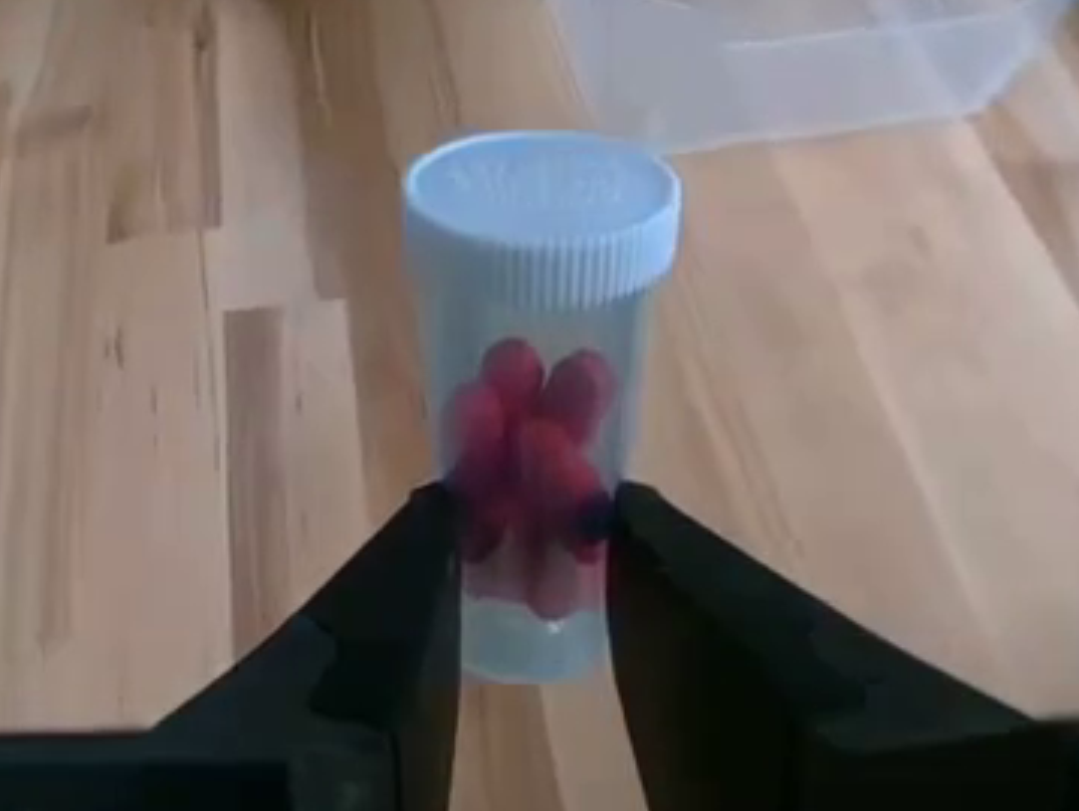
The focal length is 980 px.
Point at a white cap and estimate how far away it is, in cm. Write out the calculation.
Position in the image: (541, 209)
Edge pixels: (405, 221), (679, 221)
Size in pixels = 679 - 405 = 274 px
Physical size ≈ 2.3 cm
Distance from the camera = focal length · physical size / size in pixels = 980 · 2.3 / 274 = 8.2 cm
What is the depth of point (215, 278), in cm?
35.2
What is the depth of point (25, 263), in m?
0.35
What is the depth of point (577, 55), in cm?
40.1
